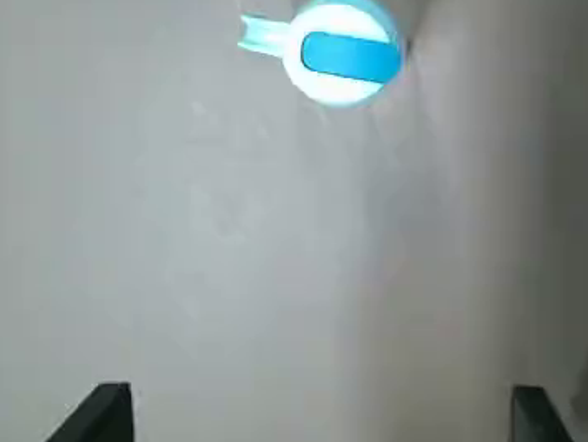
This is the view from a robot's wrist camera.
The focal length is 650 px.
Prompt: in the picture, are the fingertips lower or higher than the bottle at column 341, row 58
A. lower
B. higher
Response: A. lower

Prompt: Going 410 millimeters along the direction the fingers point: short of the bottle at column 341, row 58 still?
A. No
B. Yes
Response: A. No

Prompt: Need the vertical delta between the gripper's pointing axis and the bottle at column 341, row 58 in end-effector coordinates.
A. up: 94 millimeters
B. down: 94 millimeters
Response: A. up: 94 millimeters

